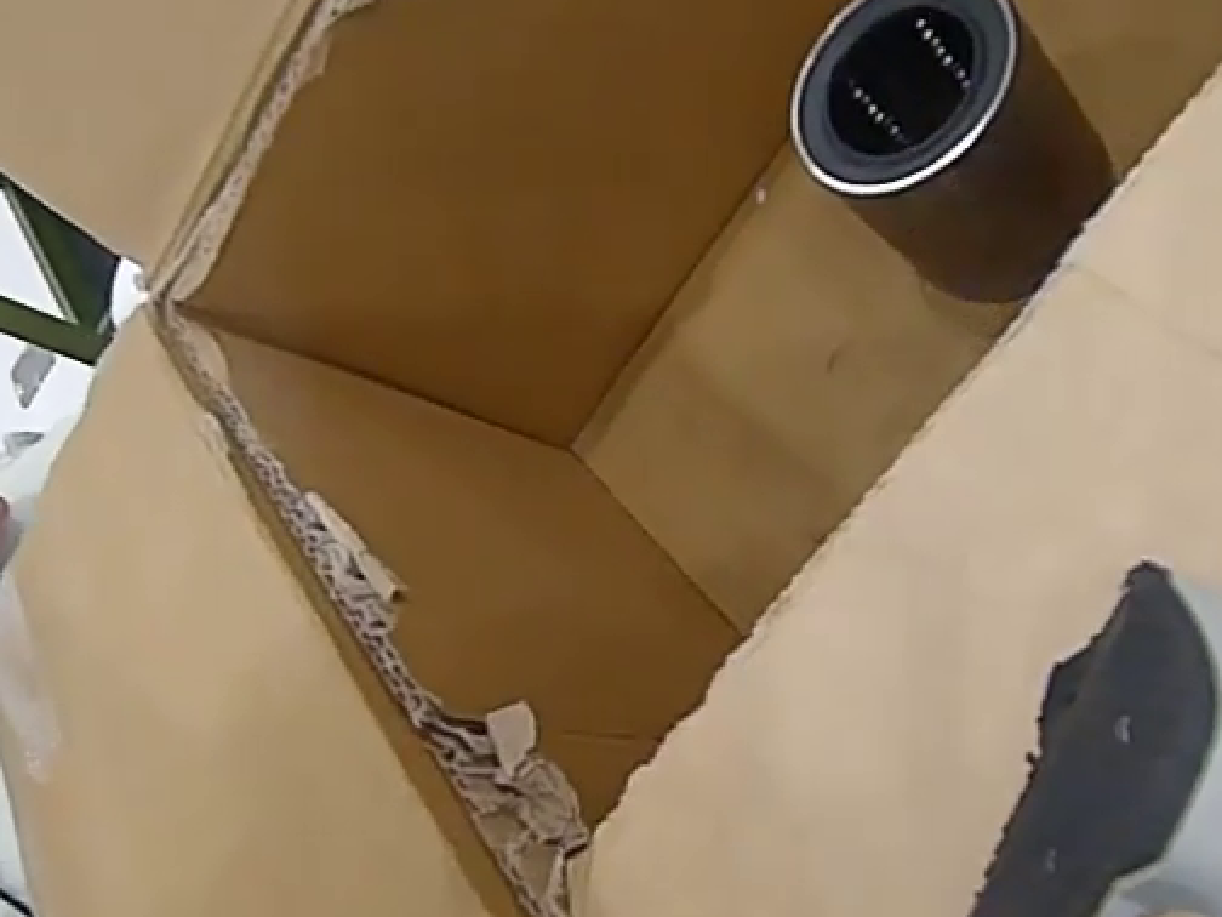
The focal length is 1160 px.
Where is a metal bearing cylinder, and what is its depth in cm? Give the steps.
Pixel: (973, 195)
Opposite edges: (871, 224), (1036, 43)
Apparent size = √((1036 - 871)² + (224 - 43)²) = 245 px
Actual size ≈ 4.8 cm
Depth = focal length × actual size / apparent size = 1160 × 4.8 / 245 = 22.7 cm
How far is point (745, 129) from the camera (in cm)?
33.3
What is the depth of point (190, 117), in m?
0.27
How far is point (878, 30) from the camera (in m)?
0.25
